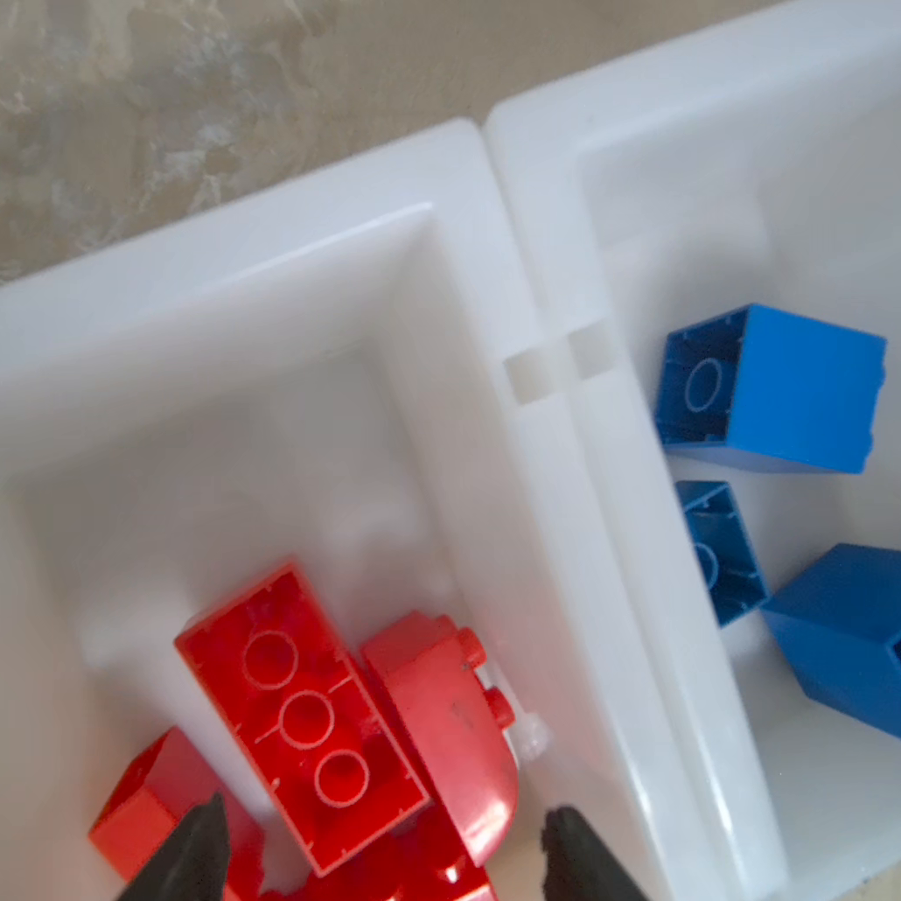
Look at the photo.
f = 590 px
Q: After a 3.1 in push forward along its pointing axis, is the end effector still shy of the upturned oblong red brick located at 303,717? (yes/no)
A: no
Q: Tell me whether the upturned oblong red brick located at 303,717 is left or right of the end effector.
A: left
